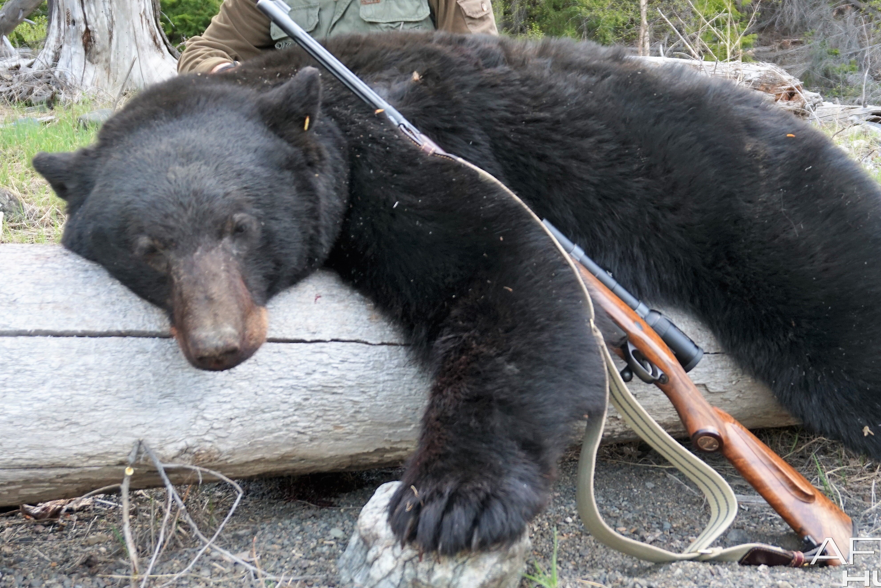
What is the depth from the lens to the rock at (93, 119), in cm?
593.0
